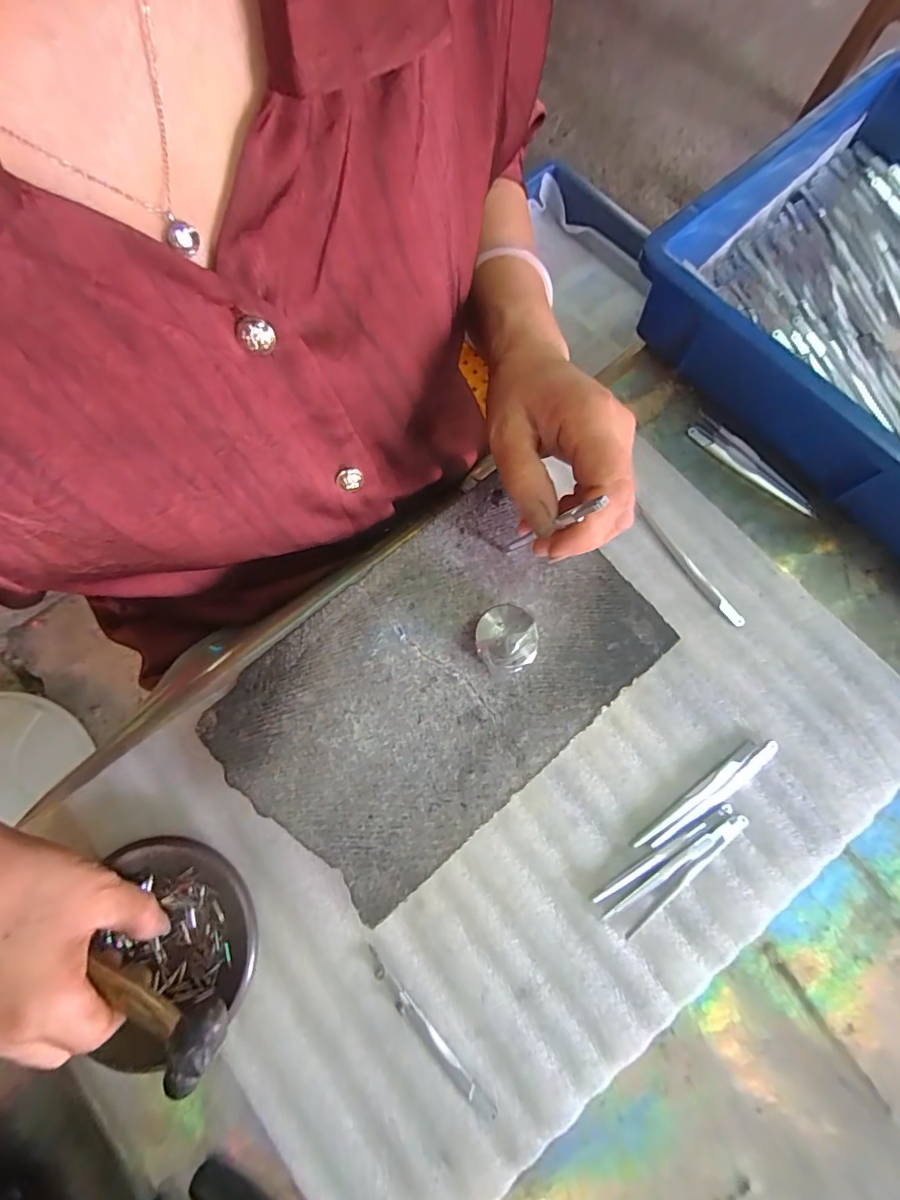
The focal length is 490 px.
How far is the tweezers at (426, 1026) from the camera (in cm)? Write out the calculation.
Edge pixels: (367, 950), (495, 1117)
Actual span across the view ≈ 12.0 cm
Span in the image = sqrt((495 - 367)^2 + (1117 - 950)^2) = 210 px
Depth = focal length * actual span / span in the image = 490 * 12.0 / 210 = 28.0 cm
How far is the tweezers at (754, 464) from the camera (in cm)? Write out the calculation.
Edge pixels: (690, 424), (814, 511)
Actual span across the view ≈ 11.3 cm
Span in the image = sqrt((814 - 690)^2 + (511 - 424)^2) = 151 px
Depth = focal length * actual span / span in the image = 490 * 11.3 / 151 = 36.7 cm
